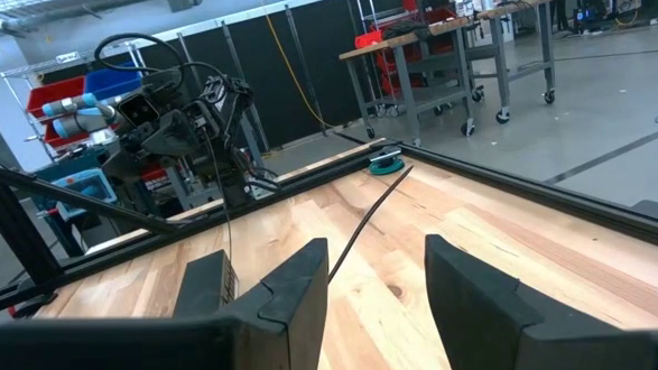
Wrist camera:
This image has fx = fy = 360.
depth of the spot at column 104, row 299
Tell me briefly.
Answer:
About 57.8cm.
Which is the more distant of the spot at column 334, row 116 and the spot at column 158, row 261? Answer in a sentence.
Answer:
It's the spot at column 334, row 116.
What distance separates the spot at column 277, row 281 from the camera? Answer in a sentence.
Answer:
I'd say 7.6cm.
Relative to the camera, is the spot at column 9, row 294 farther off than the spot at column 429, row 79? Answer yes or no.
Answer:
no
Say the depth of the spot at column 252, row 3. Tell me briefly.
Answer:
405.8cm from the camera.
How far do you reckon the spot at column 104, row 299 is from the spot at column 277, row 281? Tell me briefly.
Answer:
About 62.8cm.
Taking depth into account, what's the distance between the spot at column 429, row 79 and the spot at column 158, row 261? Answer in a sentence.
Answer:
That's roughly 300.0cm.
